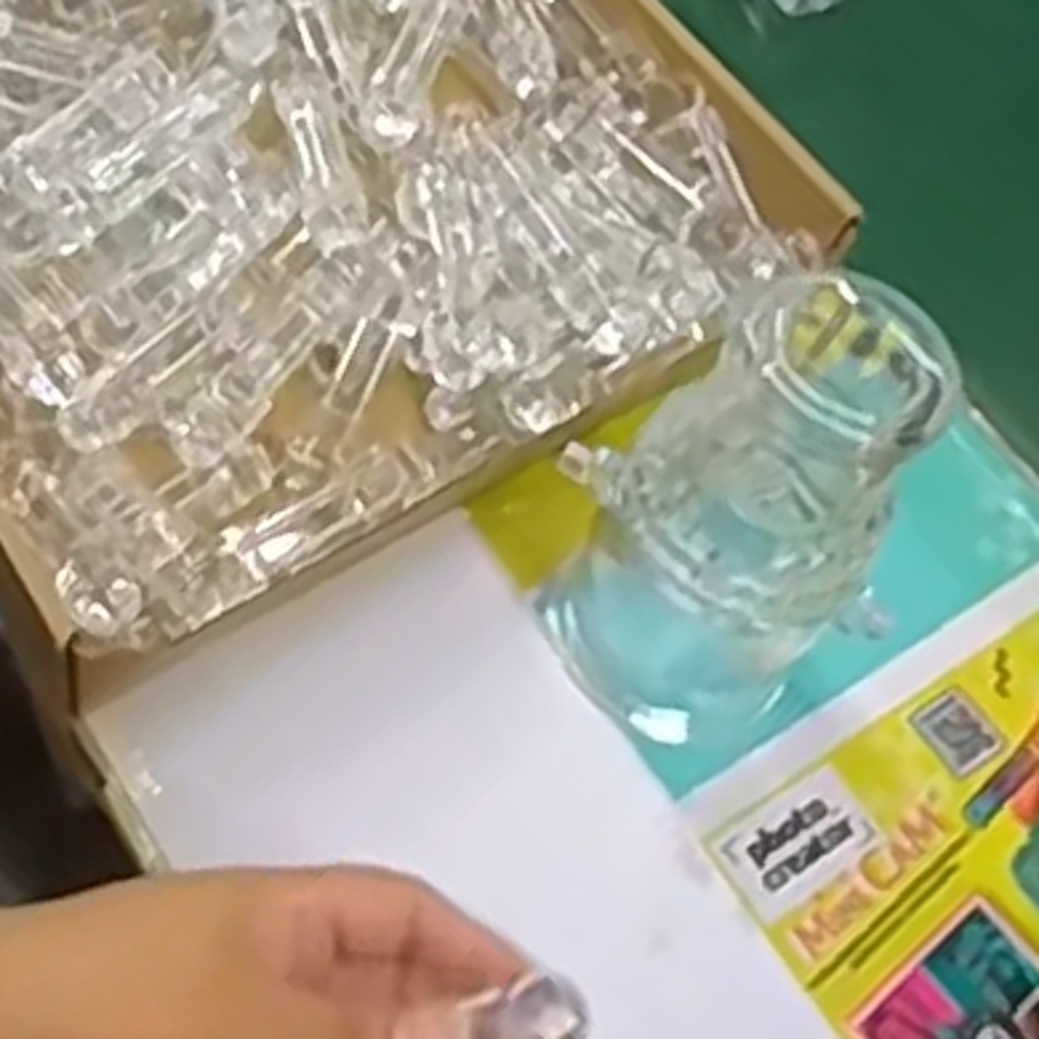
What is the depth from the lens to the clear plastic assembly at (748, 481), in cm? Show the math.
Edge pixels: (909, 299), (589, 698)
Physical span across the view ≈ 14.6 cm
Apparent span = sqrt((909 - 589)^2 + (698 - 299)^2) = 511 px
Focal length ≈ 1560 px
Distance from the camera = focal length * physical span / apparent span = 1560 * 14.6 / 511 = 44.6 cm
